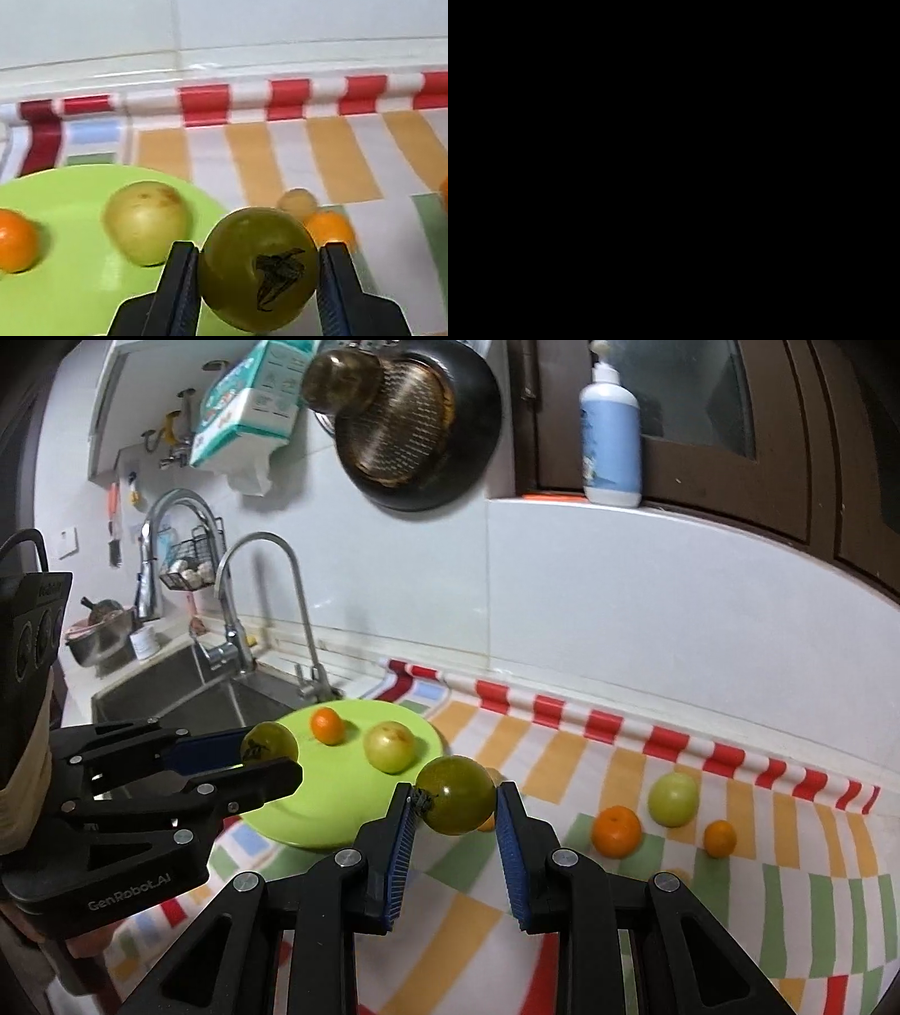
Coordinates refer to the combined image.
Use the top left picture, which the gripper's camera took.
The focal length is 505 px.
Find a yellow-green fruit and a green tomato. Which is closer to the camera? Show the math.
Yellow-green fruit: at (146, 218), depth ~ 26.9 cm
Green tomato: at (259, 269), depth ~ 10.6 cm
Compare the depths: 10.6 < 26.9
Closer to the camera: green tomato
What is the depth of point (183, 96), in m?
0.398
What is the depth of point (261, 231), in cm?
11.1
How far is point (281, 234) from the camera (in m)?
0.111
